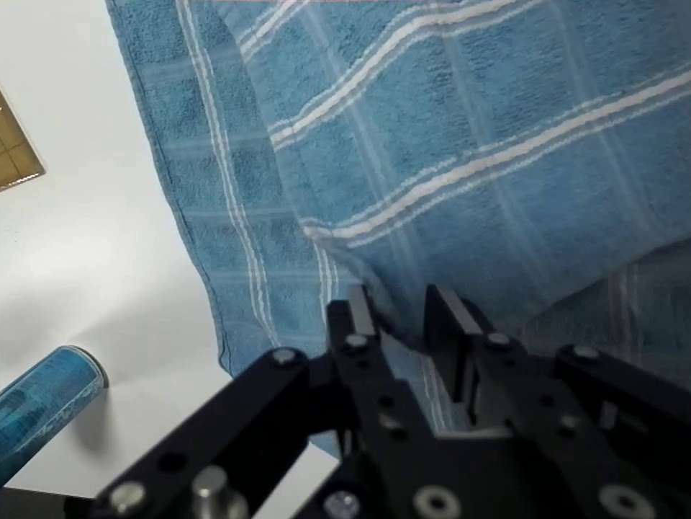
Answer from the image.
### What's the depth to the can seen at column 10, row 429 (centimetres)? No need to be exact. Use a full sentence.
The can seen at column 10, row 429 lies at roughly 40 cm from the camera.

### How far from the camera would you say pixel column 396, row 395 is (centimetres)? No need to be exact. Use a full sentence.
The camera is separated from pixel column 396, row 395 by 10 cm.

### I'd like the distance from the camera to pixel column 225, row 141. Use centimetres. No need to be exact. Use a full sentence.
The distance between the lens and pixel column 225, row 141 is 32 cm.

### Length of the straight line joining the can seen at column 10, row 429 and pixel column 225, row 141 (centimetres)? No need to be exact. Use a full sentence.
Measured point to point, the can seen at column 10, row 429 and pixel column 225, row 141 are 32 cm apart.

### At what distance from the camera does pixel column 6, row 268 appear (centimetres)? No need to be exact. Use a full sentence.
The camera is separated from pixel column 6, row 268 by 46 cm.

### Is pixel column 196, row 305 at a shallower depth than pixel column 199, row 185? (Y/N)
N

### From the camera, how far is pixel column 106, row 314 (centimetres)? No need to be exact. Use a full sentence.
Relative to the camera, pixel column 106, row 314 sits at a depth of 45 cm.

